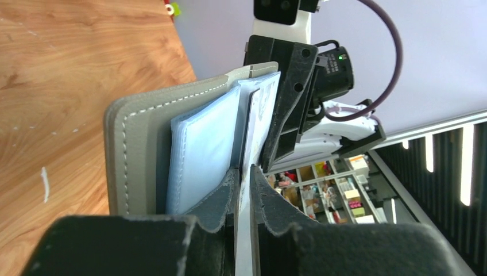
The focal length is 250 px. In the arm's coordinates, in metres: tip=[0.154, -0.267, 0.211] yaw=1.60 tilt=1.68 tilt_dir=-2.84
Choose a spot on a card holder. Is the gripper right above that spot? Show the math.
Card holder: at (139, 114)
Going straight down, the gripper lands at: (1, 242)
Gap right in the picture ≈ -0.069 m (measured parallel to the ground, though from here the point appears right of the landing spot)
Gap up in the picture ≈ -0.046 m (measured parallel to the ground, though from here the point appears above the landing spot)
Picture right, in the arm's axes = (cos(yaw), sin(yaw)) = (cos(1.60), sin(1.60)) = (-0.029, 1.000)
Picture up, in the arm's axes = (-sin(yaw), cos(yaw)) = (-1.000, -0.029)
Move = gap right · picture right + gap up · picture up = -0.069 · (-0.029, 1.000) + (-0.046) · (-1.000, -0.029) = (0.048, -0.068) m
Target = tip + move = (0.154, -0.267) + (0.048, -0.068) = (0.202, -0.335) m
Length of the move = √(0.048² + (-0.068)²) = 0.083 m
Lined up (within 0.02 m)? 0.083 ≥ 0.02, so no
